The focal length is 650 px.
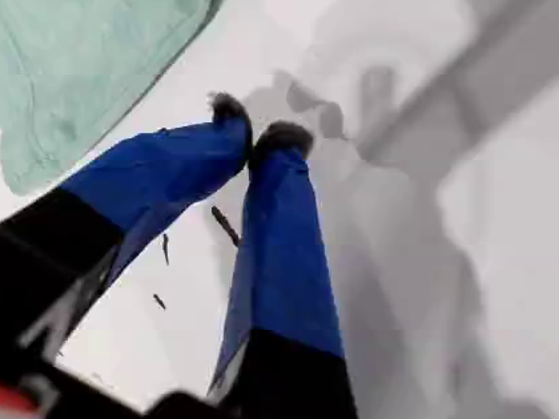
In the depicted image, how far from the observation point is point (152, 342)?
0.237m

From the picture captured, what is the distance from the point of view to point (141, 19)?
0.215 meters

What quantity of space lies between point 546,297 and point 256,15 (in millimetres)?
113

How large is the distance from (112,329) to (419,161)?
0.137 meters

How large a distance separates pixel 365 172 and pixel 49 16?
13.1 cm

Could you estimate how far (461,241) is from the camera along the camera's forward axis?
0.174m

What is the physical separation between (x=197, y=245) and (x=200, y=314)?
0.024 metres

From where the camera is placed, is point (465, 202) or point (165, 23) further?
point (165, 23)

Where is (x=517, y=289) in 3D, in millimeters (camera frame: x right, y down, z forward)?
(60, 20, 169)

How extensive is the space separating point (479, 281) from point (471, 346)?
0.060ft

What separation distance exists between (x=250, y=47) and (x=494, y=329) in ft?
0.350

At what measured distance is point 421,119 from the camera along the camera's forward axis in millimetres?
175

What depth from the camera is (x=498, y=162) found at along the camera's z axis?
0.547ft

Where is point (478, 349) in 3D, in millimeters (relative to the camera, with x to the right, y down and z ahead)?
(53, 37, 176)

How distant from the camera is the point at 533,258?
16.6 cm

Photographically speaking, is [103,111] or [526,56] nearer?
[526,56]

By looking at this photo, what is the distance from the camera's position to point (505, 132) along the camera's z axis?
0.165 m

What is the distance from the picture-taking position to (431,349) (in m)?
0.183

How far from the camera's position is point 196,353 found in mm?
227

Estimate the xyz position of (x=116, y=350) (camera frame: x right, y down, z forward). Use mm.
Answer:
(-62, 54, 247)
